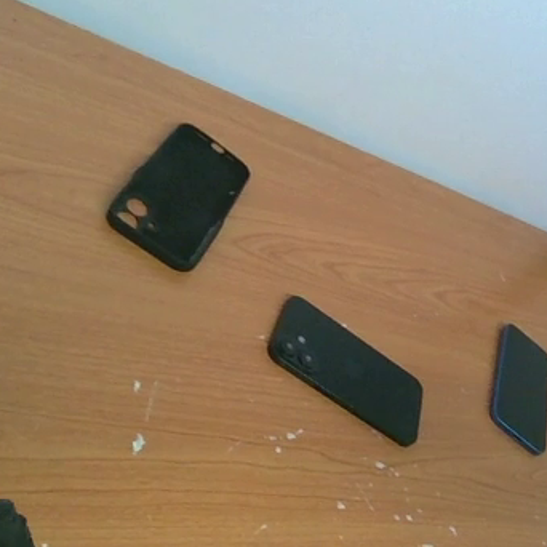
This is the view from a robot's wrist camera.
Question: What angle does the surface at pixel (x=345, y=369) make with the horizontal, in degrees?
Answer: 0 deg

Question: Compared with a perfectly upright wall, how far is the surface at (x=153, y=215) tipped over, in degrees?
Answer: 89 deg

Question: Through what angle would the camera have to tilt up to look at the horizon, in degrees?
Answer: 41 deg

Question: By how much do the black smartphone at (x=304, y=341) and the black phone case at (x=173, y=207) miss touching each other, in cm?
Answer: 7.3 cm

